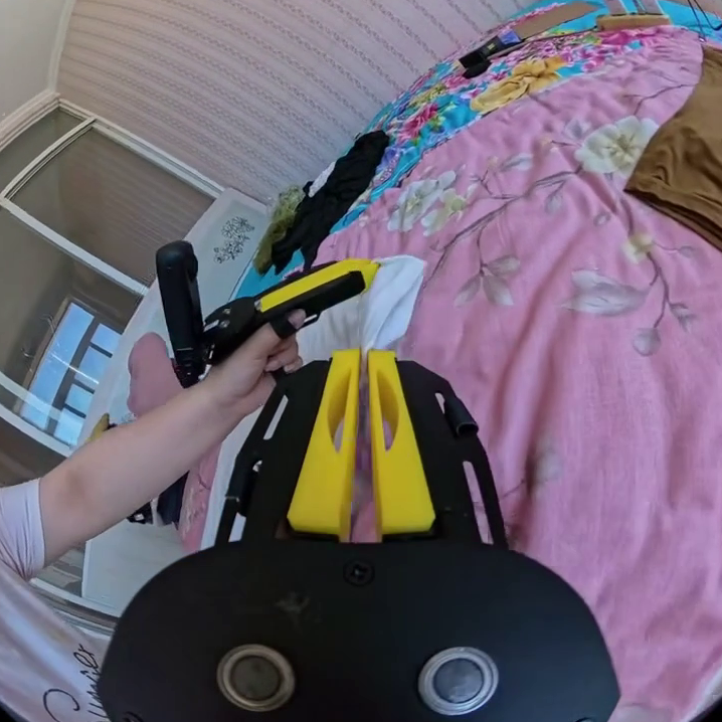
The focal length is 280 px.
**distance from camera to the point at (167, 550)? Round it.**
107 cm

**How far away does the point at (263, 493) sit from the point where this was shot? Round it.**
6 cm

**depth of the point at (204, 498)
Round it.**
56 cm

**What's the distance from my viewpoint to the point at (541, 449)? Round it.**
14 cm

